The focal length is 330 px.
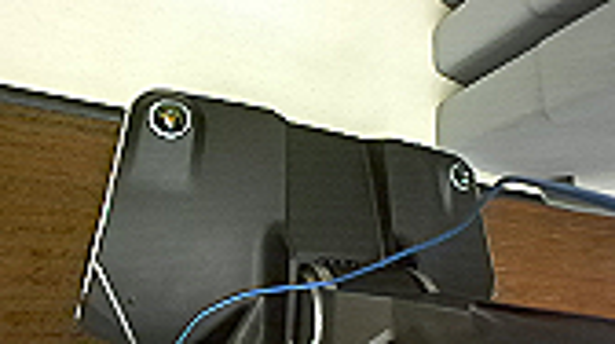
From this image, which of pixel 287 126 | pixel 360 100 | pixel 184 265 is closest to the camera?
pixel 184 265

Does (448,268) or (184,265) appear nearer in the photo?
(184,265)

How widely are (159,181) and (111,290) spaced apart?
136 mm

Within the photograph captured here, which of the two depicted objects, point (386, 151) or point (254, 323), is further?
point (386, 151)

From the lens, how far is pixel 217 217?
438 mm

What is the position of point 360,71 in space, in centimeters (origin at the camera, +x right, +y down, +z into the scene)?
(15.6, -29.6, 97.7)

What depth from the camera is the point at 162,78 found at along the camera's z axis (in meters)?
0.735

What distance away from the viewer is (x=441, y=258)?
0.583m

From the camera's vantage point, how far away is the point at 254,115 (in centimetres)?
50.4

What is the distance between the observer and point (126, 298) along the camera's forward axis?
0.369 meters

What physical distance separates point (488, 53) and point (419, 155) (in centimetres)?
54.9

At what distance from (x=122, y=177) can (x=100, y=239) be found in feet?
0.254

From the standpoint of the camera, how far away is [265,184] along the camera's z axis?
1.563ft

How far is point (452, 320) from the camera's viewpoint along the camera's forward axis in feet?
0.813

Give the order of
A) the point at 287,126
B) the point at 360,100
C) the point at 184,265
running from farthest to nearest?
the point at 360,100 > the point at 287,126 > the point at 184,265

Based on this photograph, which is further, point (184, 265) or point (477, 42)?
point (477, 42)

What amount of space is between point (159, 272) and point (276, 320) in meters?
0.150

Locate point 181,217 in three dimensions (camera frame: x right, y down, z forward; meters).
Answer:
(-0.160, 0.058, 0.423)

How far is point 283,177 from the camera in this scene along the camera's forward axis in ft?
1.612

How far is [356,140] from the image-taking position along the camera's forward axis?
0.642m

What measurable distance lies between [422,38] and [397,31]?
0.337ft

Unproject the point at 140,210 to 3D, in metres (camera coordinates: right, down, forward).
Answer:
(-0.204, 0.047, 0.408)

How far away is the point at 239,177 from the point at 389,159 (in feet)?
0.916
